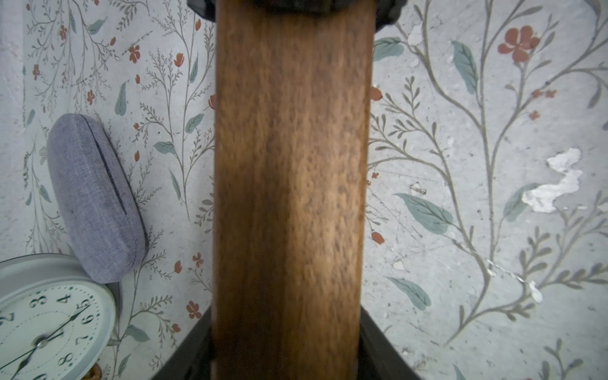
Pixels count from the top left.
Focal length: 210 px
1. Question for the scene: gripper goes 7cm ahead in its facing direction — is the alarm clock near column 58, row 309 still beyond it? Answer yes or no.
No
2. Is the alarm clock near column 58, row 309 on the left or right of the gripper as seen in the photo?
Left
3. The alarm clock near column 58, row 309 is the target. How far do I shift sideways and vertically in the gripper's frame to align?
Left 18.7cm / down 7.2cm
